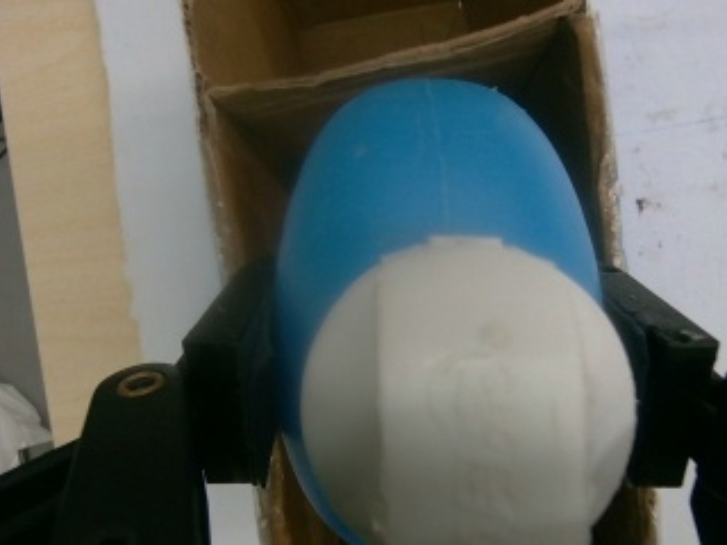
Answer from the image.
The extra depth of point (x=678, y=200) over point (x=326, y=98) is 5.2 in.
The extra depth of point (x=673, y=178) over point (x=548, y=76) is 5.1 in.
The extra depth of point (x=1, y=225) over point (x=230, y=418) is 37.9 in.
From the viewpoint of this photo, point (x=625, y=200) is 10.6 in away.
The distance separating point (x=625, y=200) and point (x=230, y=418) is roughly 10.4 in.
